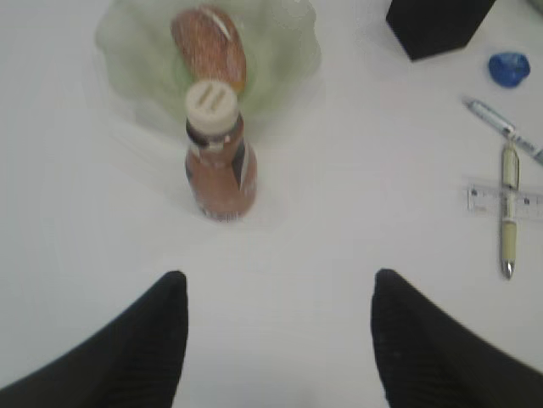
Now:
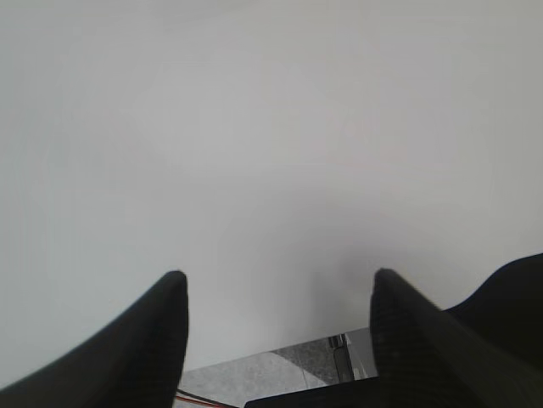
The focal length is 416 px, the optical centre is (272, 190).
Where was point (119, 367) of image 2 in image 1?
on the gripper
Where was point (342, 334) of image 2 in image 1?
out of view
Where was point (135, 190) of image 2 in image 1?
out of view
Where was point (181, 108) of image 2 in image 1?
hidden
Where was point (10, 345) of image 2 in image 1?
out of view
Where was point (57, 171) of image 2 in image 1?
out of view
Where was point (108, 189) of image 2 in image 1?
out of view
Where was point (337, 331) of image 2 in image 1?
out of view
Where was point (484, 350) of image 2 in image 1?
on the gripper
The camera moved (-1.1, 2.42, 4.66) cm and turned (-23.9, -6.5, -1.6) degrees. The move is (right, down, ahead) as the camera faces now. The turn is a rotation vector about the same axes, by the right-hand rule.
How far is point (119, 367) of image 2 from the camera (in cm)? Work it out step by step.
Same point in image 1: it moves with the camera, so can't triangulate
Estimated depth ≈ 7.3 cm
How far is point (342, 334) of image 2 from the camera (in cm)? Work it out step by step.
Same point in image 1: out of view, so can't triangulate
Estimated depth ≈ 33.5 cm
